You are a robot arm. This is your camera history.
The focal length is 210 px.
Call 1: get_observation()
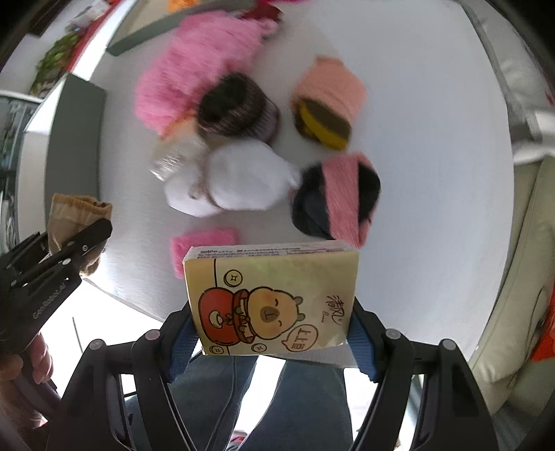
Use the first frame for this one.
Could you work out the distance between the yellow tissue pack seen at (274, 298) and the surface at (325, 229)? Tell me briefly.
roughly 112mm
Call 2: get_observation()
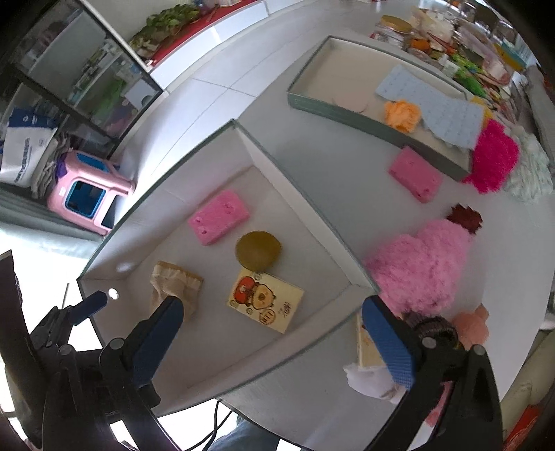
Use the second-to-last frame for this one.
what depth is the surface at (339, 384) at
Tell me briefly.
The depth is 290mm.
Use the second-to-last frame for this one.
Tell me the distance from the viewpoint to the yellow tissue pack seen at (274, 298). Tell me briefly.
Its depth is about 95mm.
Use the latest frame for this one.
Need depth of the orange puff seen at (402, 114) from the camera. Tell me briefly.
About 204mm.
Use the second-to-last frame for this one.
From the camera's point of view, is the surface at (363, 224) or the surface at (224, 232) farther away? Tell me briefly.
That would be the surface at (224, 232).
